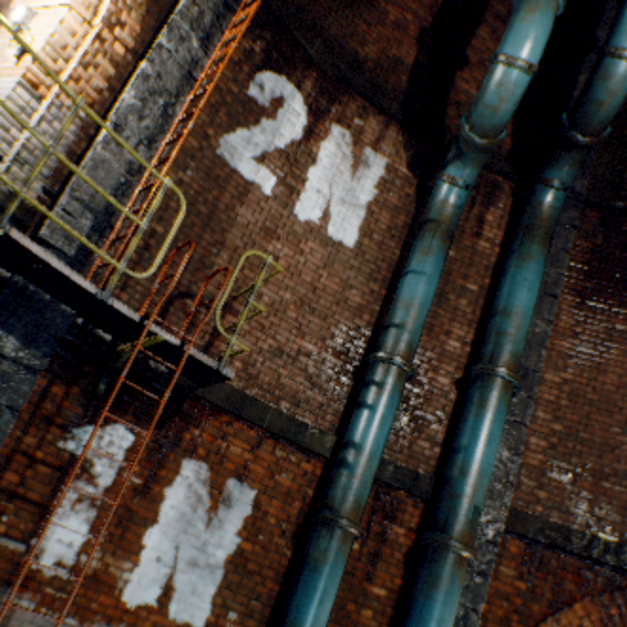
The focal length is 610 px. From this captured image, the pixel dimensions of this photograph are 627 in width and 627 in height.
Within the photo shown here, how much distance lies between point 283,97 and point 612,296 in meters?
5.23

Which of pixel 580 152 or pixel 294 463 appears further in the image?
pixel 580 152

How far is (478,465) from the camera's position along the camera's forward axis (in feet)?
22.5

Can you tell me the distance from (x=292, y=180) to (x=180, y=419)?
3.47 m

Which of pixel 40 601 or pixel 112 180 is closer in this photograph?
pixel 40 601

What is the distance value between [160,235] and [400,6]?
217 inches

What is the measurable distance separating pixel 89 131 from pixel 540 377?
6071 millimetres

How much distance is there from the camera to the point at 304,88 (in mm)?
8533

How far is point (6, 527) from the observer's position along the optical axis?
5394 millimetres

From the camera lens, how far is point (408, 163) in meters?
9.06

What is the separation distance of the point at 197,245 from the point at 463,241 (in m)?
3.86

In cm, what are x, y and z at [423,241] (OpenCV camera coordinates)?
(141, -90, 803)

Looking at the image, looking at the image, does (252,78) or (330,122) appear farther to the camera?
(330,122)

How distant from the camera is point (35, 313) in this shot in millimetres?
5647

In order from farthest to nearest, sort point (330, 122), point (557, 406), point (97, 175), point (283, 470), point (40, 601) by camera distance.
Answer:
point (330, 122) → point (557, 406) → point (283, 470) → point (97, 175) → point (40, 601)

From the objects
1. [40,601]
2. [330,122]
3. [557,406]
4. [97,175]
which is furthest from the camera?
[330,122]

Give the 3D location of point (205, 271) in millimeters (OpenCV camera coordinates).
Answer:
(-1276, -465, 7144)

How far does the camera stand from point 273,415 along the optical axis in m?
7.00

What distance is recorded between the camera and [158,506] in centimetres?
624

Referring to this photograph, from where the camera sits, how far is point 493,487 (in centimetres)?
719

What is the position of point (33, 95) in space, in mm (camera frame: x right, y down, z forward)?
(-2741, -2097, 6036)

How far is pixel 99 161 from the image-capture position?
627 centimetres

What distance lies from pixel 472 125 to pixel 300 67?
253 cm
